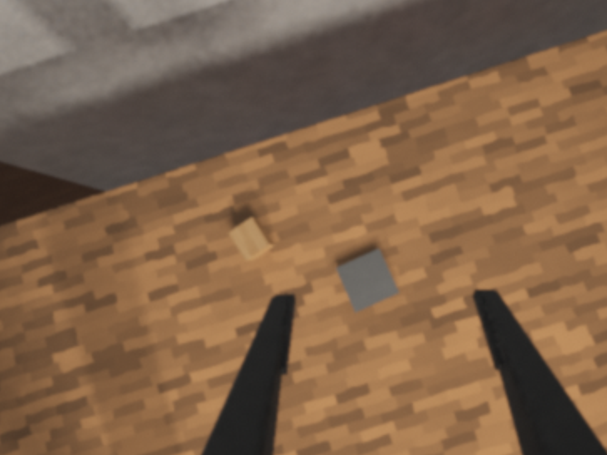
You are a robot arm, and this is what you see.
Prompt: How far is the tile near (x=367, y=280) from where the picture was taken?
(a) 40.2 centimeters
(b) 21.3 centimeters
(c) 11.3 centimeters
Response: (a) 40.2 centimeters

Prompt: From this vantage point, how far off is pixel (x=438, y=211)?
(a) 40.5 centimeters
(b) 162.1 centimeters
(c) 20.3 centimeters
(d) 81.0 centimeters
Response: (a) 40.5 centimeters

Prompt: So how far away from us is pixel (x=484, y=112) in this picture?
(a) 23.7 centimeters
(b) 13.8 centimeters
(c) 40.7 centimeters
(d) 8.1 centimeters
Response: (c) 40.7 centimeters

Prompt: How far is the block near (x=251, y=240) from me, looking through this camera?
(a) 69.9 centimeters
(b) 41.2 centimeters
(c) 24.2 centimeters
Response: (b) 41.2 centimeters

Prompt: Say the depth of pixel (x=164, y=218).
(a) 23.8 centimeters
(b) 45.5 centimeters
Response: (b) 45.5 centimeters

